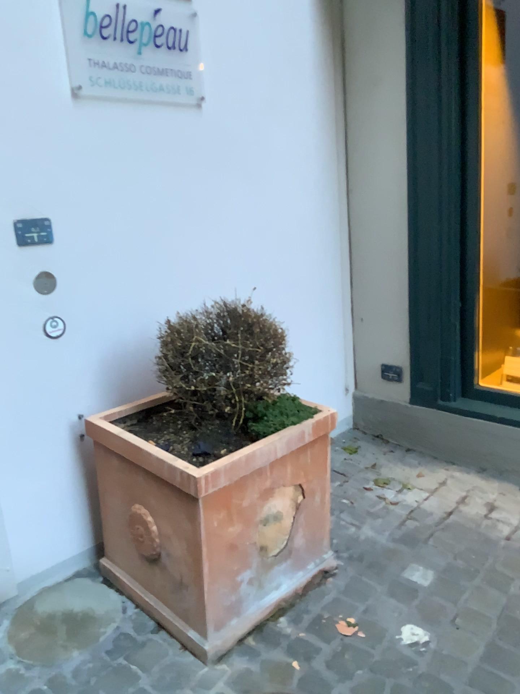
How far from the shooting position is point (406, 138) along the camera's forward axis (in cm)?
241

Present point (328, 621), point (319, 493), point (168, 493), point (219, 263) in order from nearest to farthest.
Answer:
point (168, 493) → point (328, 621) → point (319, 493) → point (219, 263)

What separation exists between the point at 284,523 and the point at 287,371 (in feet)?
2.68

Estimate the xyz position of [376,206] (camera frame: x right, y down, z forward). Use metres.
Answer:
(0.54, -0.61, 2.61)

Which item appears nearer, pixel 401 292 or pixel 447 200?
pixel 447 200

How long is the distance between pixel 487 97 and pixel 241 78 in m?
1.51

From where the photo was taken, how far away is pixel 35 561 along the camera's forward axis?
5.91 feet

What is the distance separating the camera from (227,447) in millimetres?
1611

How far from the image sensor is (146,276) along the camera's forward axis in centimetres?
199

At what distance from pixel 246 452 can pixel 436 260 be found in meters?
1.38

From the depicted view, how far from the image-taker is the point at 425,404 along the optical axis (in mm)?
2611

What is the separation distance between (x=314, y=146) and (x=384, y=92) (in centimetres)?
37

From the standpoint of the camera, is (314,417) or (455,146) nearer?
(314,417)

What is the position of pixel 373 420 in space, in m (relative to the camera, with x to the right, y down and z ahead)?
(0.57, 0.40, 2.84)

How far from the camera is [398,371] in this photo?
270cm

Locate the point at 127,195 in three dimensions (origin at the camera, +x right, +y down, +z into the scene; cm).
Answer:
(-44, -48, 190)

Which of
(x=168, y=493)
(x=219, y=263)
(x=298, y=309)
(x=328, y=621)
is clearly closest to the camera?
(x=168, y=493)

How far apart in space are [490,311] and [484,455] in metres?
0.62

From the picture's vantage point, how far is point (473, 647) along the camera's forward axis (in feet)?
5.00

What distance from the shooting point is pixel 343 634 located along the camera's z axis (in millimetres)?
1585

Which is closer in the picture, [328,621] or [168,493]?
[168,493]

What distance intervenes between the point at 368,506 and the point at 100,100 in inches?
67.9

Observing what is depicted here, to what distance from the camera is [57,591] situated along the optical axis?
1.82m
